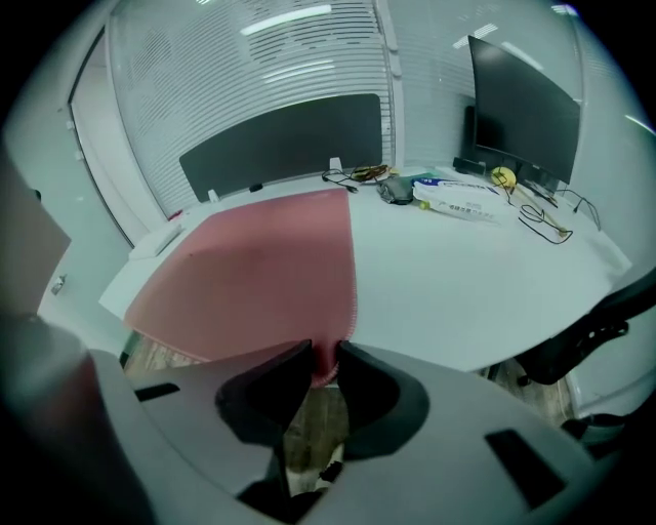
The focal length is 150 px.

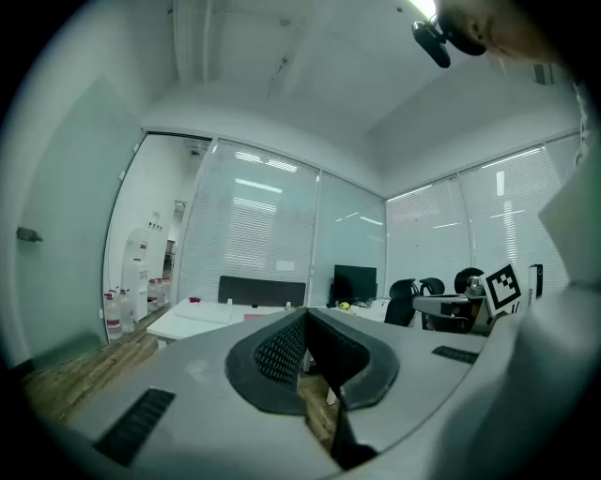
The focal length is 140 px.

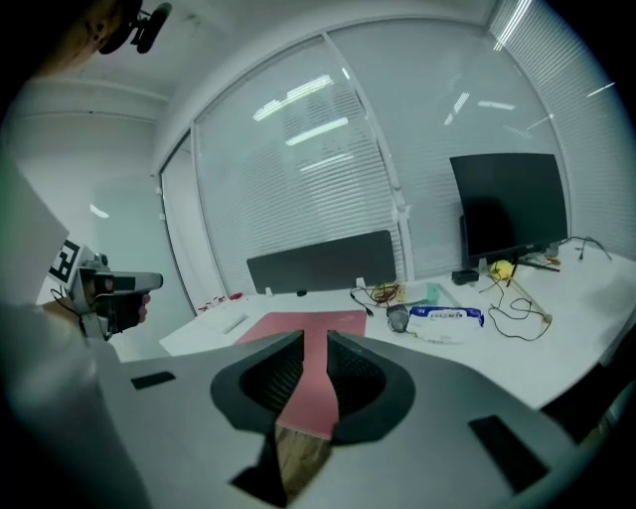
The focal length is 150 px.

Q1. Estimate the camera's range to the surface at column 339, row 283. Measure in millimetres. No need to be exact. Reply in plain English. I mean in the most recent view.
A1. The distance from the camera to the surface at column 339, row 283 is 701 mm.

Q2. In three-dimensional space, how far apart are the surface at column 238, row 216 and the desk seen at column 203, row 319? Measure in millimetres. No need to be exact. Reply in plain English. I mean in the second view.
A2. The distance of the surface at column 238, row 216 from the desk seen at column 203, row 319 is about 881 mm.

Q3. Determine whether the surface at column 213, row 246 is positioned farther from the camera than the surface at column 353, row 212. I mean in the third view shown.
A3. Yes.

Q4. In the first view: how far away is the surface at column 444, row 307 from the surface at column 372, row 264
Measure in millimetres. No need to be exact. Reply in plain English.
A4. Measured in 3D, the distance from the surface at column 372, row 264 to the surface at column 444, row 307 is 85 mm.

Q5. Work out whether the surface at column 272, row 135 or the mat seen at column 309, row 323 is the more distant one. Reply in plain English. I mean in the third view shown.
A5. Checking the surface at column 272, row 135 against the mat seen at column 309, row 323, the farther from the camera turns out to be the surface at column 272, row 135.

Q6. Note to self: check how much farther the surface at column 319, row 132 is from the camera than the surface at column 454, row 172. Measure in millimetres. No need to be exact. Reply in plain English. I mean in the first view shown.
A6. The distance from the camera to the surface at column 319, row 132 exceeds that to the surface at column 454, row 172 by 75 mm.

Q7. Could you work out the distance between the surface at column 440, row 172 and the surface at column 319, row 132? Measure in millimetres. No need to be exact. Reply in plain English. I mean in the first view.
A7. A string stretched from the surface at column 440, row 172 to the surface at column 319, row 132 would measure 379 mm.

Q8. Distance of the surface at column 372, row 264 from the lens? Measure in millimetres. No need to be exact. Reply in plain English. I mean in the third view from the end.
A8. From the lens, the surface at column 372, row 264 is about 170 mm away.

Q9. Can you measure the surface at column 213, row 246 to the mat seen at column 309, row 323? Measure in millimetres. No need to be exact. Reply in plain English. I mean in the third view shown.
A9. The vector from the surface at column 213, row 246 to the mat seen at column 309, row 323 has a length of 963 mm.

